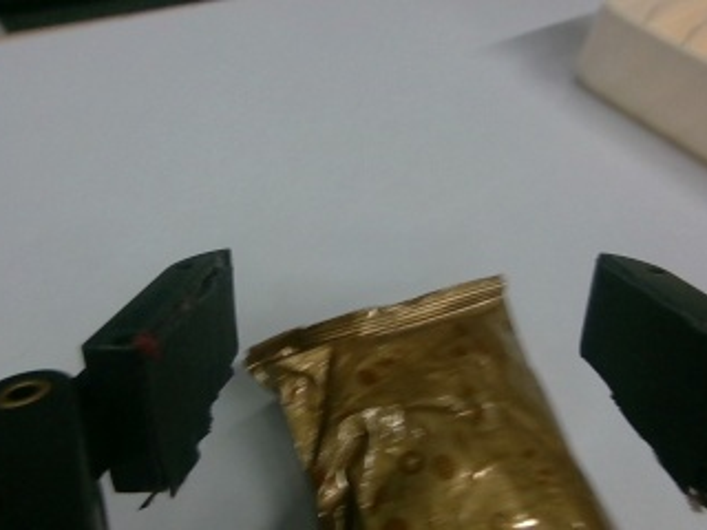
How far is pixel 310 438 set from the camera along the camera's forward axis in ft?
0.409

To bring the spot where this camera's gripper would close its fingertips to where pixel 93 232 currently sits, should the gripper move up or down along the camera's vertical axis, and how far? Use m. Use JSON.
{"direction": "up", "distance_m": 0.020}

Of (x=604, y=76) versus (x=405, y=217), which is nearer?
(x=405, y=217)

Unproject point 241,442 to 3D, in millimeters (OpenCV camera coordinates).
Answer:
(-33, 53, 145)

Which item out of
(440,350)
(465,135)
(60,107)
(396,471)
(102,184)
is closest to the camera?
(396,471)

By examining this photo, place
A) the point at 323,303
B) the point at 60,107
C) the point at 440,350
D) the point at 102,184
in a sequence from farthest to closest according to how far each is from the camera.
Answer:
the point at 60,107
the point at 102,184
the point at 323,303
the point at 440,350

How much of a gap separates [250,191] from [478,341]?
0.383 feet

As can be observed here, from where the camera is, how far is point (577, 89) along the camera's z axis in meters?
0.311

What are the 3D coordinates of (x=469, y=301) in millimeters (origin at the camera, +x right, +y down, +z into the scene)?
(40, 13, 164)

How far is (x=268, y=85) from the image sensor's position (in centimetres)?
26.1

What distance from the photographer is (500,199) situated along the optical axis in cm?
23.1

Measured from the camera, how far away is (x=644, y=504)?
0.489 feet

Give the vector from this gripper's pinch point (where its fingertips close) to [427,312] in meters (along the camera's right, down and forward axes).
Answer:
(0.012, 0.008, 0.044)

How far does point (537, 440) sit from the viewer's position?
131 mm

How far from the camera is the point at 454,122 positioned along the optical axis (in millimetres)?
266

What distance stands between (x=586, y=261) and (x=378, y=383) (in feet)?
0.427

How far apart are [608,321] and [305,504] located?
97mm

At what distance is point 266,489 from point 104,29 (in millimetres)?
263

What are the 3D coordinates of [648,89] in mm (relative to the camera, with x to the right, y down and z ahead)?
(174, -104, 277)

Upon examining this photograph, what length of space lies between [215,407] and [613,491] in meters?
0.129

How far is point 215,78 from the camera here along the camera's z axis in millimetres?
257

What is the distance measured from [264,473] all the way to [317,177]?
13.0 cm

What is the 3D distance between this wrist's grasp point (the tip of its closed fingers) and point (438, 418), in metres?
0.039

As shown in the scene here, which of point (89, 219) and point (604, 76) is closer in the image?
point (89, 219)

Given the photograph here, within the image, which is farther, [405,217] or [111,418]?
[405,217]

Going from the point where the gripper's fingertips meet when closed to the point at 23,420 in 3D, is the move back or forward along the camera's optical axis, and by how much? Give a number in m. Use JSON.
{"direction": "back", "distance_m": 0.056}

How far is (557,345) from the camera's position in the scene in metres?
0.182
